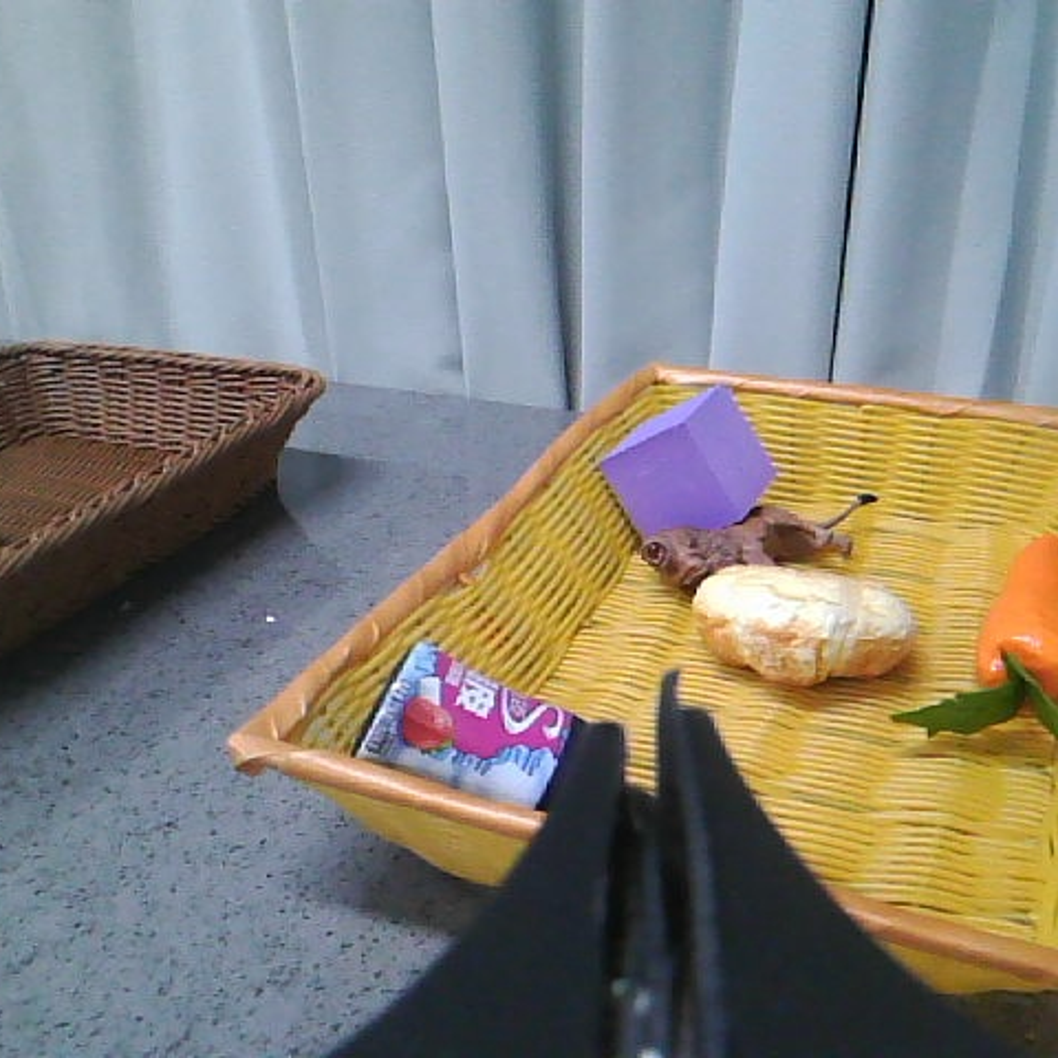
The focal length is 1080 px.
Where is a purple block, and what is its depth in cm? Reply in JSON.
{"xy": [686, 463], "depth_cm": 54.1}
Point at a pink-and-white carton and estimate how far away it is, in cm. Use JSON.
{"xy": [472, 724], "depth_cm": 35.6}
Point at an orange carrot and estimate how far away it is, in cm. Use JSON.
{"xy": [1028, 620], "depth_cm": 45.9}
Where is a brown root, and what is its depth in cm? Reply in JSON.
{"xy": [737, 545], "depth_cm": 53.5}
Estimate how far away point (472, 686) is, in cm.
36.5
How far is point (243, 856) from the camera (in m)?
0.392
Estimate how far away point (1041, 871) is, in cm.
37.8
